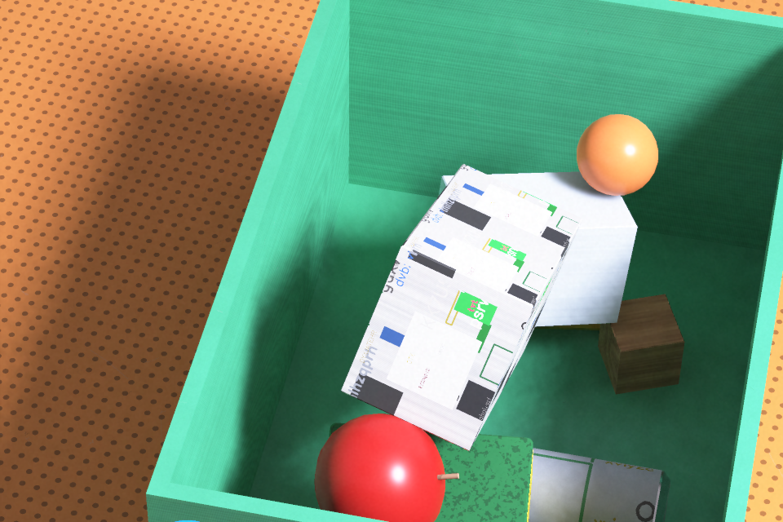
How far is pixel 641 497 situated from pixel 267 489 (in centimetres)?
20.1

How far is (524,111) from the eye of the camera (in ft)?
4.789

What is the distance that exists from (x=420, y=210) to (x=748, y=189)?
18.9 centimetres

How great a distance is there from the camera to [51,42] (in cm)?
161.4

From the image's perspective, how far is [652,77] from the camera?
142.2 centimetres

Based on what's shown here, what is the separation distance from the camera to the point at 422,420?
1.231 m

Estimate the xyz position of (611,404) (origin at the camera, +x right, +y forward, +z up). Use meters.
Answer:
(0.118, 1.418, -0.077)

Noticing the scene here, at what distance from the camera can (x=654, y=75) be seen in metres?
1.420

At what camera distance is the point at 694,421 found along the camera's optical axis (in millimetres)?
1410

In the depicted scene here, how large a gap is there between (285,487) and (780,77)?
0.342 m

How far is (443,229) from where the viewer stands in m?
1.239

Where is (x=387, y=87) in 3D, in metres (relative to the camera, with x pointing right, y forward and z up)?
(-0.003, 1.469, 0.097)

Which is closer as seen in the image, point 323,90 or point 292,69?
point 323,90

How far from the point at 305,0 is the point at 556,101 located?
0.255 meters

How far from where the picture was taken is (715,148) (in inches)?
57.07

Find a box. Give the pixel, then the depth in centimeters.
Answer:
[461,306], 120.8 centimeters

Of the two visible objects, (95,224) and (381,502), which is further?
(95,224)

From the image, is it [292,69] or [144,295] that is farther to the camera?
[292,69]
